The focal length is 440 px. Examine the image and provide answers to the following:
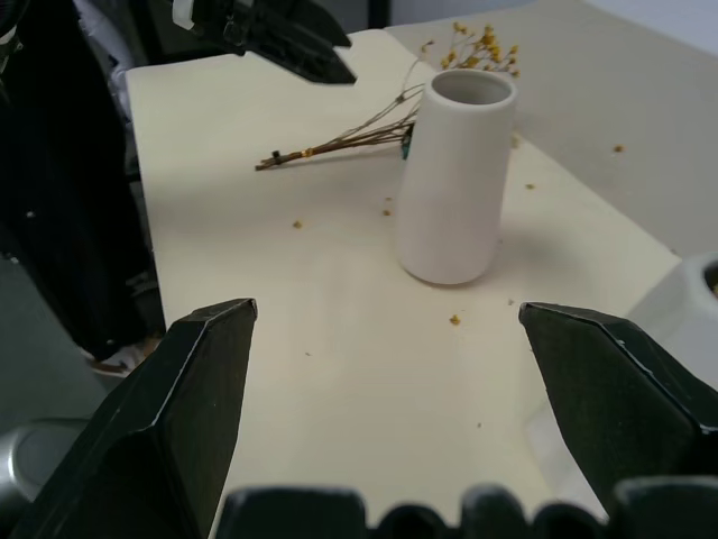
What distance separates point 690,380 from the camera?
0.064 meters

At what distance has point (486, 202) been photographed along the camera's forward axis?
0.285 meters

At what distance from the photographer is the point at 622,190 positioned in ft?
1.366

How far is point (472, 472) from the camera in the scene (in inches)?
9.39

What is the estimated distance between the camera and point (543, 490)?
23.2 centimetres

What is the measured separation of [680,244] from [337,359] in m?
0.303

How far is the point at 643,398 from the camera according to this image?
0.216ft

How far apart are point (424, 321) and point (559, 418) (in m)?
0.223

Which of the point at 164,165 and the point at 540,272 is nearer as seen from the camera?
the point at 540,272

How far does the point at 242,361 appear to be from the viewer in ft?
0.313

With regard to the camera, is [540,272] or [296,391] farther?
[540,272]

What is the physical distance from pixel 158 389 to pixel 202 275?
294 mm

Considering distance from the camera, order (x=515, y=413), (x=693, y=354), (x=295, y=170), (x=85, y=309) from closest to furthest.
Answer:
(x=693, y=354) → (x=515, y=413) → (x=295, y=170) → (x=85, y=309)

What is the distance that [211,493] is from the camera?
7.1 centimetres

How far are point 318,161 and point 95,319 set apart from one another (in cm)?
64.8

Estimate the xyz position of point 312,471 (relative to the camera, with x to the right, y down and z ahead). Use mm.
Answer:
(-22, 111, 240)

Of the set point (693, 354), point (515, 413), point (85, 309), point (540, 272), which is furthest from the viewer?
point (85, 309)

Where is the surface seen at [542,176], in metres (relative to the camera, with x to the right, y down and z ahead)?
(0.184, -0.088, 0.430)

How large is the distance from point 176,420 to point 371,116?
48.8cm

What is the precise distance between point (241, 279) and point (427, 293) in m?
0.141

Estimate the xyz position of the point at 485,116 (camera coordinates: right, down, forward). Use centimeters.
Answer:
(7.3, -8.4, 24.5)

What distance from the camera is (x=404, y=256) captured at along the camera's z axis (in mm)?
333

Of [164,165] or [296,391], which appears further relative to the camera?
[164,165]
